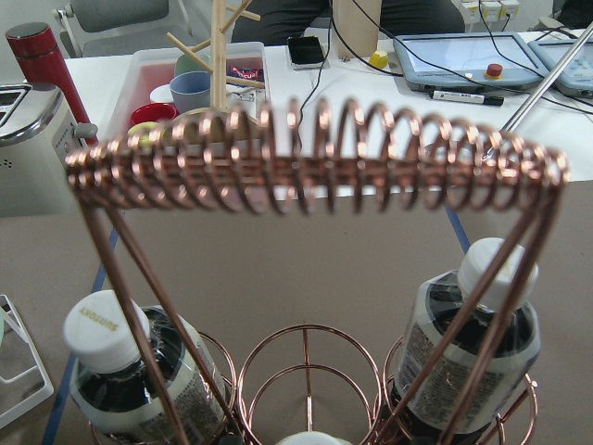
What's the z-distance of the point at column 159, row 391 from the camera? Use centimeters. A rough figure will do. About 13 centimeters
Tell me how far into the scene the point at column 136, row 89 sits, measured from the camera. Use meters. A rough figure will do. About 0.75 meters
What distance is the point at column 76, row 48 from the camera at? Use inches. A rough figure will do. About 74 inches
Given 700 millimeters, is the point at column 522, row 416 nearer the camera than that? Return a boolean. True
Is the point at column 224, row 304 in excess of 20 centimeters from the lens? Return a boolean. True
